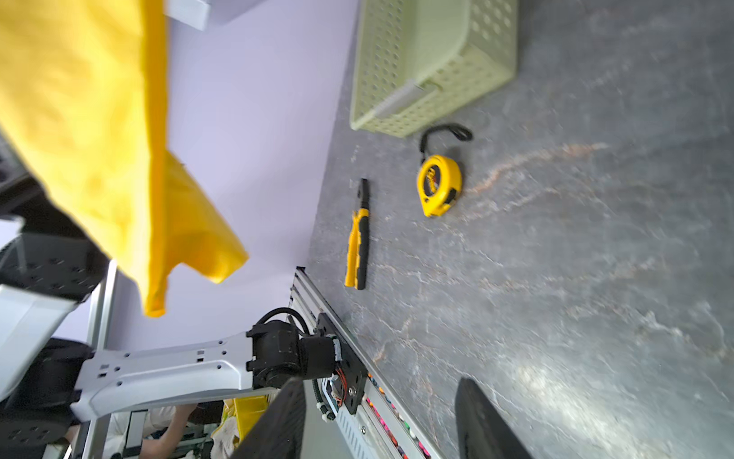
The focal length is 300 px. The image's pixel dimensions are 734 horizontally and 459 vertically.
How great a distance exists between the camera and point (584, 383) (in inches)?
8.34

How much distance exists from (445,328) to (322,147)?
56.4 cm

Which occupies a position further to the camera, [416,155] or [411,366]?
[416,155]

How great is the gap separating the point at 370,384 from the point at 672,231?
386 millimetres

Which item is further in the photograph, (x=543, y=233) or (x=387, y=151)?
(x=387, y=151)

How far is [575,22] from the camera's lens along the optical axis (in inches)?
9.70

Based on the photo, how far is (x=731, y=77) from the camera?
164 mm

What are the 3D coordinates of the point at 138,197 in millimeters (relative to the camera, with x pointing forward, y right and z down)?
(96, -70, -9)

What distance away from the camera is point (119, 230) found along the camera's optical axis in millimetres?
104

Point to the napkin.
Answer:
(82,102)

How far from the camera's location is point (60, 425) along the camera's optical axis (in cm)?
35.1

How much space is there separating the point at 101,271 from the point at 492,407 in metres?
0.304

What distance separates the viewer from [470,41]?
0.247m

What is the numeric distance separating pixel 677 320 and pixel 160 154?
268mm

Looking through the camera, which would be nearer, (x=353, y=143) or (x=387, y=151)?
(x=387, y=151)

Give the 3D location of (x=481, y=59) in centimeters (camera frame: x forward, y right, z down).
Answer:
(26.2, 10.2, -14.2)

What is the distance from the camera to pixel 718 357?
15.7 centimetres

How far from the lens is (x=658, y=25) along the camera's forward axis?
0.196 m
